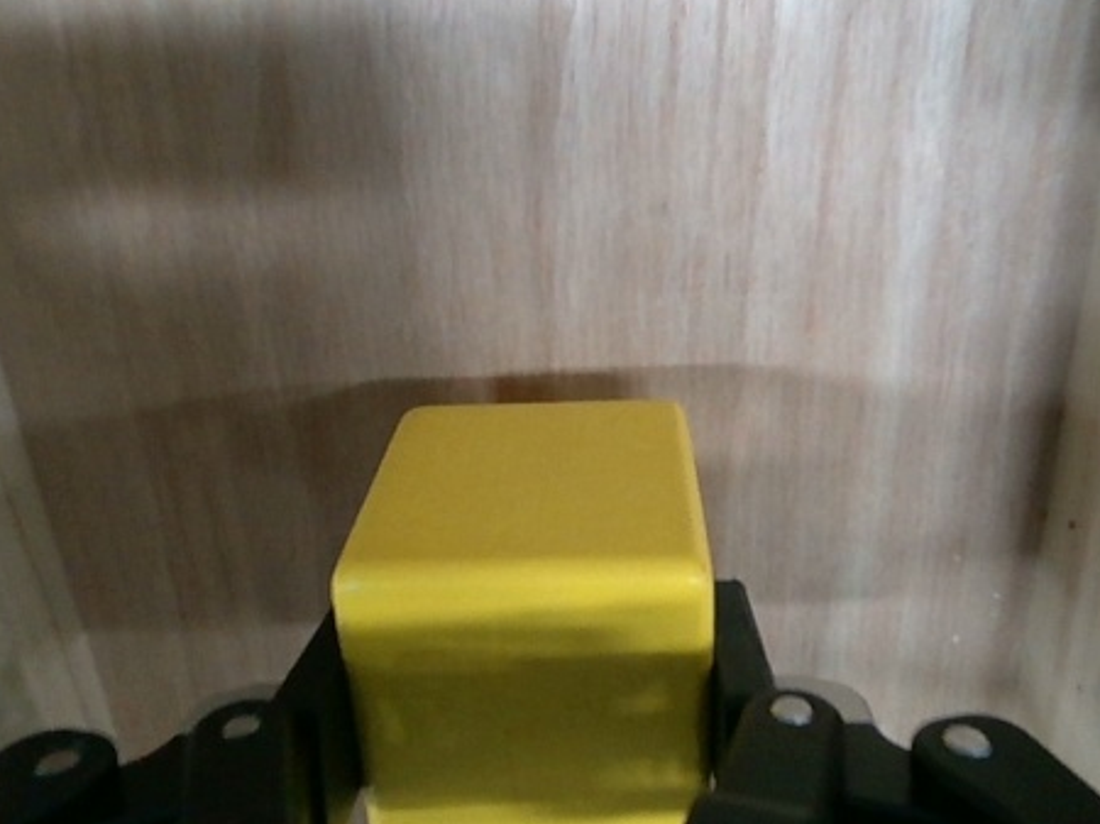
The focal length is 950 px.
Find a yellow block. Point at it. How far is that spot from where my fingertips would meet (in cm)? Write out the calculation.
Where the fingertips would meet: pixel (542, 627), depth ~ 16.4 cm
Yellow block: pixel (526, 573), depth ~ 12.1 cm
Ahead = object depth - fingertip depth = 12.1 - 16.4 = -4.3 cm
Right of the fingertips ~ 0.1 cm
Down from the fingertips ~ -2.3 cm
Straight-line distance = sqrt(ahead**2 + right**2 + down**2) = sqrt((-4.3)**2 + 0.1**2 + (-2.3)**2) = 4.9 cm
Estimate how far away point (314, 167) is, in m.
0.168
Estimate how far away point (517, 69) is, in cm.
16.1
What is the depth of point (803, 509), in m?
0.194
